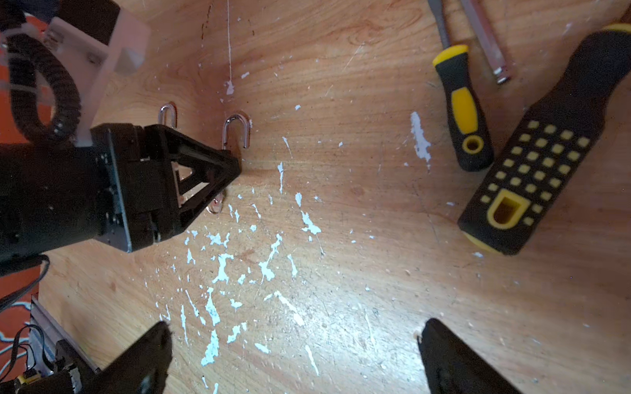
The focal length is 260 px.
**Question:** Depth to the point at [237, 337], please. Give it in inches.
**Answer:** I'd say 8.9 in.

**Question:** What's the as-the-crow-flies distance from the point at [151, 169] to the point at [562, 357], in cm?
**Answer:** Estimated: 21.8 cm.

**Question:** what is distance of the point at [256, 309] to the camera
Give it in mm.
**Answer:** I'd say 216 mm.

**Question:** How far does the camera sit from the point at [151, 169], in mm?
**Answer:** Depth: 139 mm.

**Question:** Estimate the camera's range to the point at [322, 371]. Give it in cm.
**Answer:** Its depth is about 18.6 cm.

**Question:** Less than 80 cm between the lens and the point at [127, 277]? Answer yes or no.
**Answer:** yes

